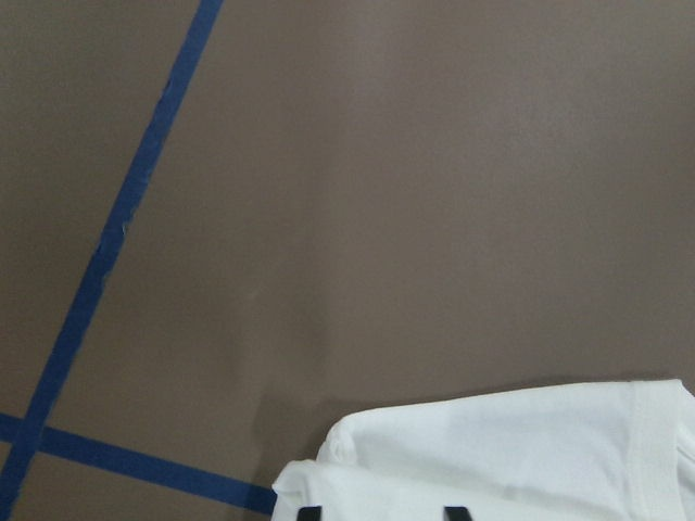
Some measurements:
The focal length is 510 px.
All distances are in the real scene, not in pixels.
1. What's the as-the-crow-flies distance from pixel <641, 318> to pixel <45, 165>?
29.4 cm
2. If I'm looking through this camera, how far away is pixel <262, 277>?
22.8 cm
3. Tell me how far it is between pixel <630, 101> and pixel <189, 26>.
24.0 cm
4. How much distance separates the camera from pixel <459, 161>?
25.7 cm
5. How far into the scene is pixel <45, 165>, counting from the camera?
22.0 cm
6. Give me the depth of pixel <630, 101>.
28.4 cm
